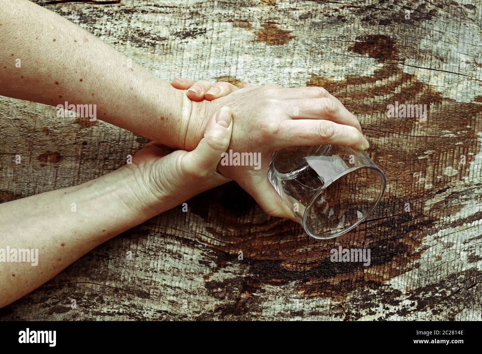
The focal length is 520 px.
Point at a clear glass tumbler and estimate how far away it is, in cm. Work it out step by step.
Location: (327, 186)
Endpoints: (269, 170), (379, 201)
Apparent span = sqrt((379 - 269)^2 + (201 - 170)^2) = 114 px
Actual span: about 9.2 cm
Distance from the camera = focal length * actual span / apparent span = 520 * 9.2 / 114 = 42.0 cm
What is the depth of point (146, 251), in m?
0.49
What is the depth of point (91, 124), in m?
0.50
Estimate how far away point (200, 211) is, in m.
0.49
